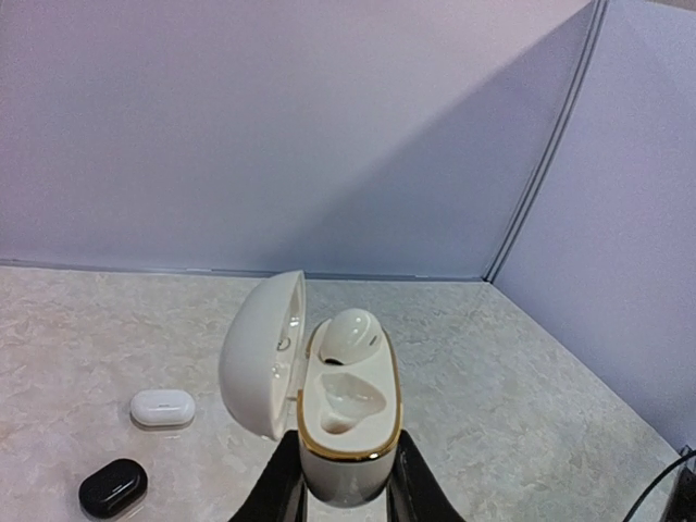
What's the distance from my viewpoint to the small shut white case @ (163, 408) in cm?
31.3 centimeters

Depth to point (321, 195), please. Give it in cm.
64.5 centimeters

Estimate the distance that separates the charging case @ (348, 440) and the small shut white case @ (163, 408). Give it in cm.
32.3 centimeters

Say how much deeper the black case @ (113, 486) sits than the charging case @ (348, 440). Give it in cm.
15.3 centimeters

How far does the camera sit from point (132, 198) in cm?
48.9 centimeters

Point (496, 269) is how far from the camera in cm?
103.1 centimeters

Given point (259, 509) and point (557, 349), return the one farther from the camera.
point (557, 349)

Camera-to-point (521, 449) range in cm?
43.5 centimeters

